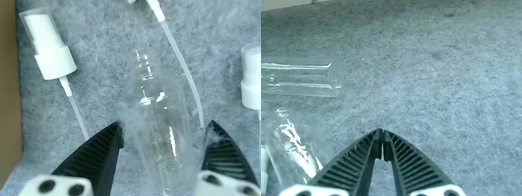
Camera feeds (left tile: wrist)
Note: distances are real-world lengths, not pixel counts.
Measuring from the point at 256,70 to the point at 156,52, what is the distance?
6.3 cm

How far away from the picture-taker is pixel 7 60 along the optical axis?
0.120 meters

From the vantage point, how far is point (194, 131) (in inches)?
6.26

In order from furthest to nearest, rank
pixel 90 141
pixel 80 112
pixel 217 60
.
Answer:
pixel 80 112, pixel 217 60, pixel 90 141

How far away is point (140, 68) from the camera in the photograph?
134 millimetres

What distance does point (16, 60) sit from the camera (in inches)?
5.13

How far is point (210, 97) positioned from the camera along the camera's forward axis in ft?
0.470

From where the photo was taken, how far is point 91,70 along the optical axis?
137 millimetres

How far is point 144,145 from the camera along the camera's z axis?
0.172m

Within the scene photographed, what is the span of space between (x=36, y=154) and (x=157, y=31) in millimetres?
164

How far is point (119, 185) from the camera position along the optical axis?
0.206 metres

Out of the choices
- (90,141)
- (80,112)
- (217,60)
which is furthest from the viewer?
(80,112)

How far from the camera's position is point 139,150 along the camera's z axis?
17.6cm

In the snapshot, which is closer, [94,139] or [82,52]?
[94,139]

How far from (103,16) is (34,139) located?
0.430ft

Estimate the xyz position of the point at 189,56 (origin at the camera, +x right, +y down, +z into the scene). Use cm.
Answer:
(4.1, -2.8, 12.8)

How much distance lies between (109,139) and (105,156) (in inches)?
0.61

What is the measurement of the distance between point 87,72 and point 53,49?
0.102 ft

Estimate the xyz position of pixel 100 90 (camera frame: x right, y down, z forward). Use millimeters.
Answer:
(-23, -6, 145)

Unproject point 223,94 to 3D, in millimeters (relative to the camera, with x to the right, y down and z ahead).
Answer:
(71, -3, 141)

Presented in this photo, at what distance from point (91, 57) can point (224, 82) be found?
0.323 ft

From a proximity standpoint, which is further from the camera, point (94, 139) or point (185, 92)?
point (185, 92)

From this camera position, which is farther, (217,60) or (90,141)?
(217,60)
